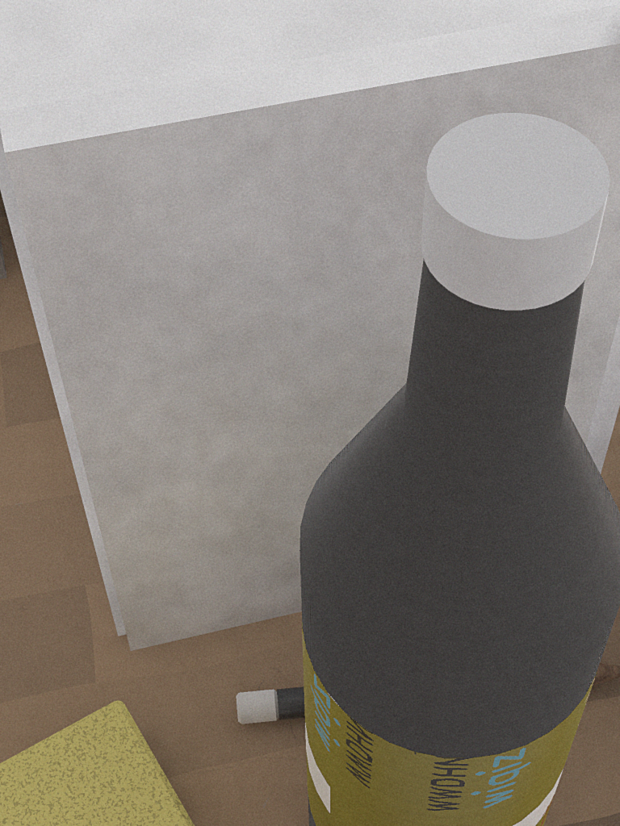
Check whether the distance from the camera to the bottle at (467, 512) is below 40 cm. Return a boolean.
true
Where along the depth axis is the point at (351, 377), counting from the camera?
40.9 cm or so.
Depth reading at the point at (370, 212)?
It's roughly 35.5 cm from the lens.
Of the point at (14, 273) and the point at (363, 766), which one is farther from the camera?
The point at (14, 273) sits farther back.
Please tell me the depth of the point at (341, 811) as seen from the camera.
Estimated at 38.2 cm.
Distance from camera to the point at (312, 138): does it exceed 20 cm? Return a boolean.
true
